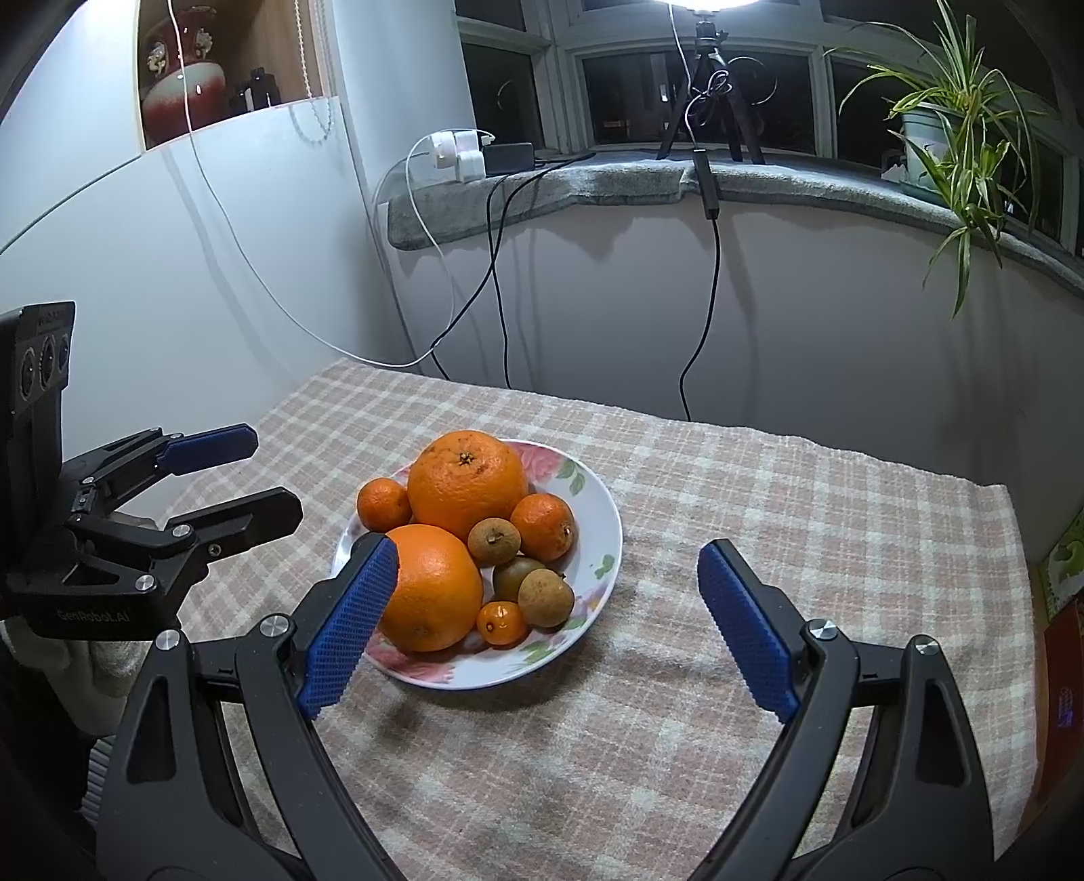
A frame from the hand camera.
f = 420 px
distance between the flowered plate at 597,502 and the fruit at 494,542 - 7.2cm.
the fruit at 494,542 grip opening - 2.8cm.
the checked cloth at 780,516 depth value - 24.6cm.
